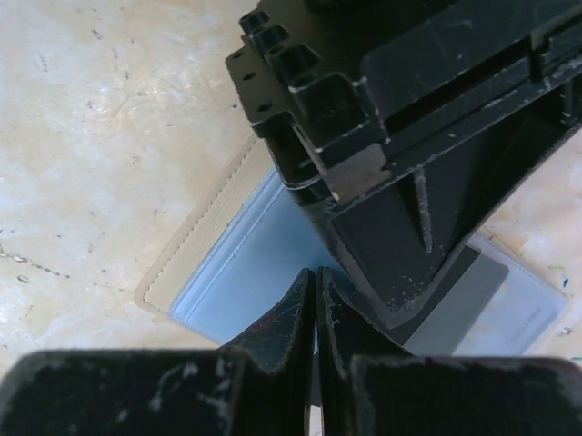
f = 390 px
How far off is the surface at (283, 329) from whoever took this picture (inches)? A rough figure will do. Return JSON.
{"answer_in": 3}
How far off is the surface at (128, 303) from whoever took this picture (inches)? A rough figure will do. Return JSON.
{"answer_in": 6}
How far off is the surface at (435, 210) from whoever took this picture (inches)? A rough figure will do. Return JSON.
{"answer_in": 4}
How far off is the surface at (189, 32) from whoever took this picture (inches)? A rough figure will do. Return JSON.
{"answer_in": 5}
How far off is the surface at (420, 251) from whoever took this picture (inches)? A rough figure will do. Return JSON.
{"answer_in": 4}
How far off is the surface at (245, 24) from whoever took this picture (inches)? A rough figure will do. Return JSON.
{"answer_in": 4}
